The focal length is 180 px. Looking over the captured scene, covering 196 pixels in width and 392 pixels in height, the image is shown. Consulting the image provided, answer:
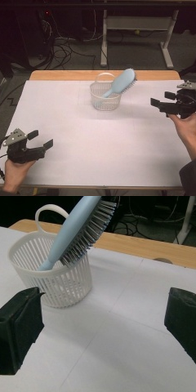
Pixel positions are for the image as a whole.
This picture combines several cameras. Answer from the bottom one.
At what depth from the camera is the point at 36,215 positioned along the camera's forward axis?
29.2 cm

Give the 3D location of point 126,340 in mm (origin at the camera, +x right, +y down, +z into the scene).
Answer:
(40, 67, 256)

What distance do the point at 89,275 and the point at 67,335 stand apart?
0.105 metres

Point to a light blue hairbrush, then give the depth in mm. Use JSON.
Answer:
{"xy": [80, 228], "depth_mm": 191}

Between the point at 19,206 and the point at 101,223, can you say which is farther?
the point at 19,206

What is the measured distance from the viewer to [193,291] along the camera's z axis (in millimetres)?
302

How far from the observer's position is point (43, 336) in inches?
10.93

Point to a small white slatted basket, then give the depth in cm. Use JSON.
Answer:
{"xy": [55, 278], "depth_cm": 25.0}

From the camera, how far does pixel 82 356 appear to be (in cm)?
24.9

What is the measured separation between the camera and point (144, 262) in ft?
1.202

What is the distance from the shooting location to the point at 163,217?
1799 millimetres

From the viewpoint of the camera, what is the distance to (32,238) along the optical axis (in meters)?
0.326

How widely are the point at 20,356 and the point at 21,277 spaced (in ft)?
0.759

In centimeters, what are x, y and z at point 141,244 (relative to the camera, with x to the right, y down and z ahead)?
(10.8, -12.2, 44.4)

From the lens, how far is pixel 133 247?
0.440 m

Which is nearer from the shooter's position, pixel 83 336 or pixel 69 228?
pixel 69 228

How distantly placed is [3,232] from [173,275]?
52.5 cm

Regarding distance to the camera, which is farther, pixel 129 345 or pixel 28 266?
pixel 28 266

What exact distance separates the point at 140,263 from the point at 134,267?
0.061 ft
